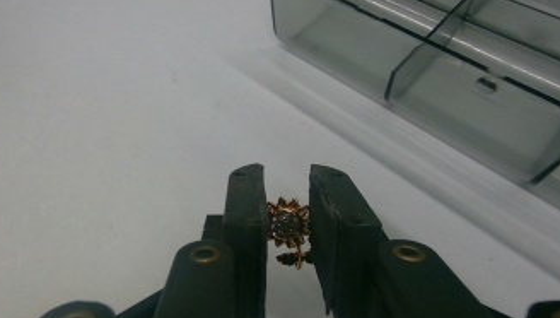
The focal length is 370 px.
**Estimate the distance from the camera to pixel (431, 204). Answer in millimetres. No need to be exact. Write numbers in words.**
One hundred forty millimetres

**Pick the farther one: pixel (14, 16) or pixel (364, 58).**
Pixel (14, 16)

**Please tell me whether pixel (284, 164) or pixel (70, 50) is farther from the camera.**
Pixel (70, 50)

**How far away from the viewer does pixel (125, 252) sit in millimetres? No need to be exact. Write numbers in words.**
One hundred thirty-four millimetres

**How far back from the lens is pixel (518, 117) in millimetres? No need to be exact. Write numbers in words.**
One hundred seventeen millimetres

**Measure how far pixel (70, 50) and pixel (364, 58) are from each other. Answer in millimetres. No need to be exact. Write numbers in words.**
One hundred fifty-four millimetres

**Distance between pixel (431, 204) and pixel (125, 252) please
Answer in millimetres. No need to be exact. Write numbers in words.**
One hundred fifteen millimetres

